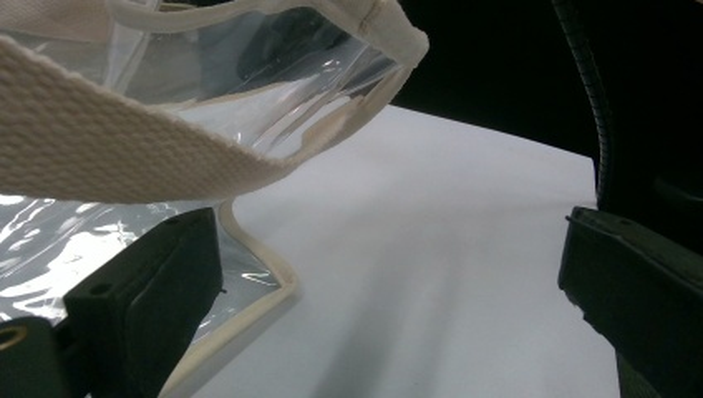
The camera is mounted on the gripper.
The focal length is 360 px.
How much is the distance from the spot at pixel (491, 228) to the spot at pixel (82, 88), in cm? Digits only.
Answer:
30.7
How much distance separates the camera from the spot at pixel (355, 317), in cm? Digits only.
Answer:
19.8
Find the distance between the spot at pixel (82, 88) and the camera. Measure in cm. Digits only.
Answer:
5.2
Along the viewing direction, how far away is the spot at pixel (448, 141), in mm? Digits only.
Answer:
508
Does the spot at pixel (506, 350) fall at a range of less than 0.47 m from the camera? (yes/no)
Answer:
yes
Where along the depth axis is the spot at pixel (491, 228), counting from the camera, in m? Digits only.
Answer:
0.311
